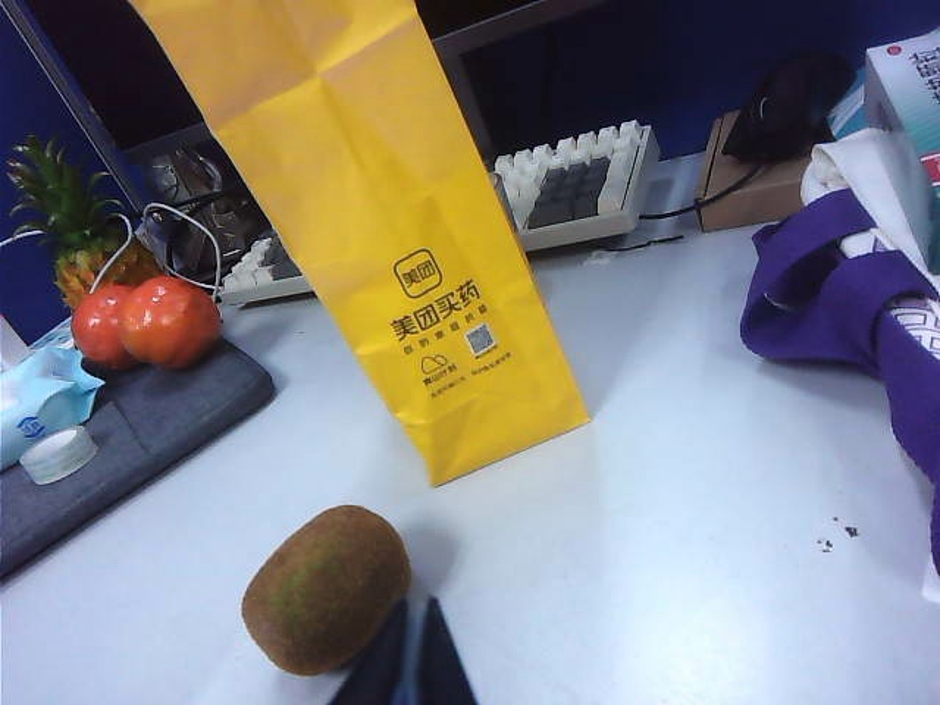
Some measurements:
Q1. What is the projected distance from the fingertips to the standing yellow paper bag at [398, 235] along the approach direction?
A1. Approx. 218 millimetres

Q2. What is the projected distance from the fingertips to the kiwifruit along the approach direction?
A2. Approx. 114 millimetres

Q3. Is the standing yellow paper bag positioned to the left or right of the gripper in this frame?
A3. Left

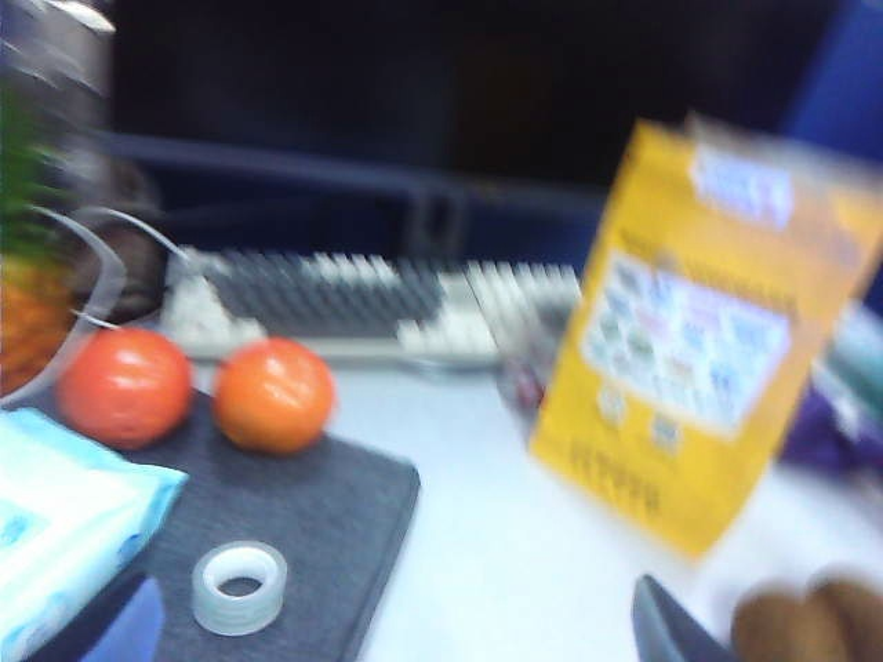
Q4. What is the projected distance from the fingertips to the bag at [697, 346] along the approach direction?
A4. Approx. 279 millimetres

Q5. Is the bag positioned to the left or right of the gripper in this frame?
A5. Right

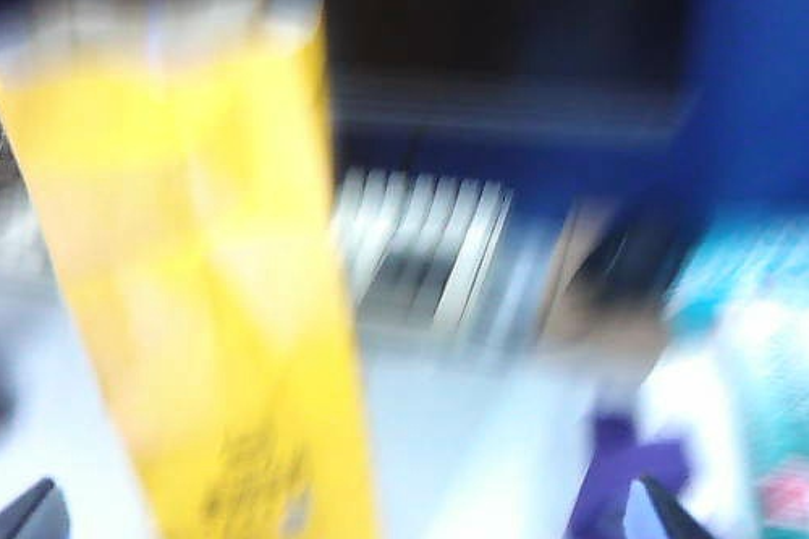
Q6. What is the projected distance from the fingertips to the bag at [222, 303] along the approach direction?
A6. Approx. 148 millimetres

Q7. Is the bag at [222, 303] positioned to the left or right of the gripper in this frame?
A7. Left

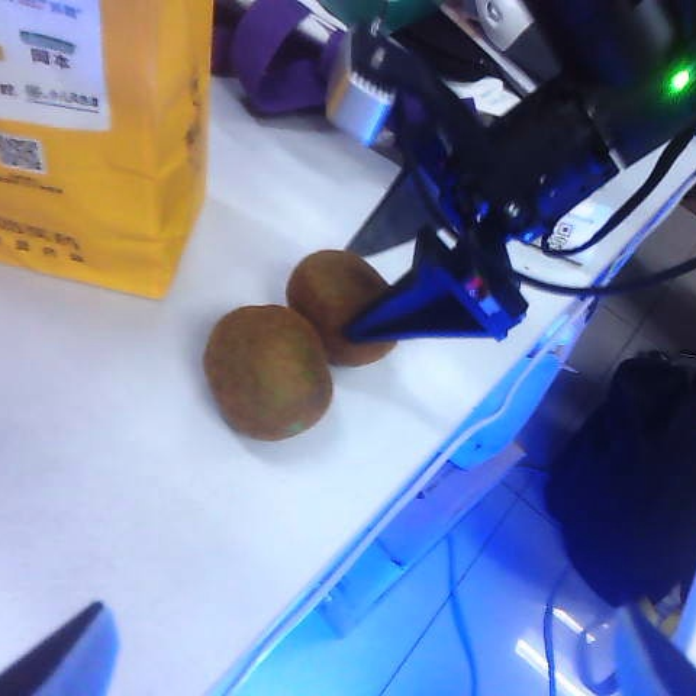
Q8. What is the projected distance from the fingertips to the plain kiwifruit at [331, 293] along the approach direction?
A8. Approx. 257 millimetres

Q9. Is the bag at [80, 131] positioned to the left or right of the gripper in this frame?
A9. Left

